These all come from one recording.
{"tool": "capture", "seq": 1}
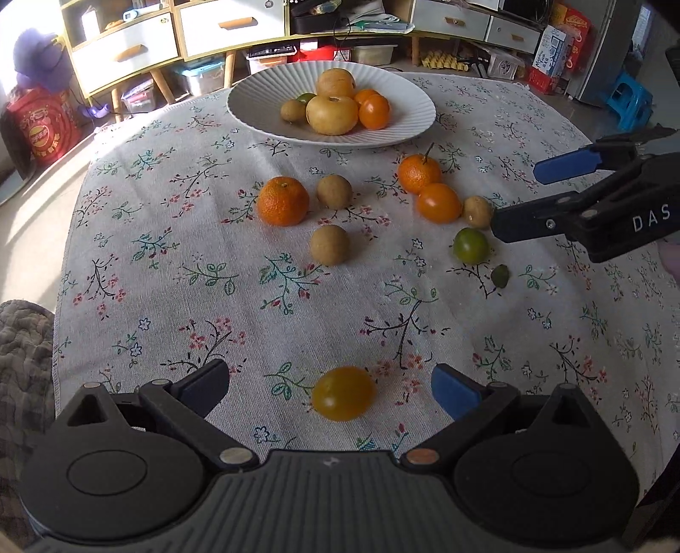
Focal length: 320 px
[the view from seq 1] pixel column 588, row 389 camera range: 16.2 cm
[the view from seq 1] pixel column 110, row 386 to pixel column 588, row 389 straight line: 31.9 cm
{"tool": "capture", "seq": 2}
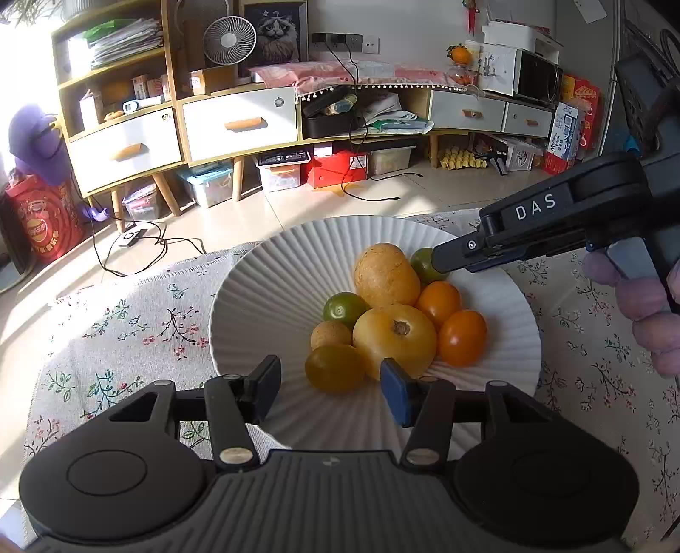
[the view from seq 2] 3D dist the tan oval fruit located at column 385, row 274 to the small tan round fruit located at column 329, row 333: 5.2 cm
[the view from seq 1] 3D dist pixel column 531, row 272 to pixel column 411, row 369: 13.2 cm
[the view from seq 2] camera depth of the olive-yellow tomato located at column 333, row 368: 15.9 cm
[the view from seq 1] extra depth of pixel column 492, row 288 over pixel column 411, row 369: 3.1 cm
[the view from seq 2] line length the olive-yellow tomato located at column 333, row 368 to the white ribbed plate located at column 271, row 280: 8.7 cm
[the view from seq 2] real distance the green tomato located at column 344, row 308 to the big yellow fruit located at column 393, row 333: 4.0 cm
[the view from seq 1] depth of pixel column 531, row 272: 21.3 cm
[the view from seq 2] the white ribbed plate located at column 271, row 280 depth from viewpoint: 21.9 cm
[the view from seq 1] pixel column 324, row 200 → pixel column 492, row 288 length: 13.7 cm
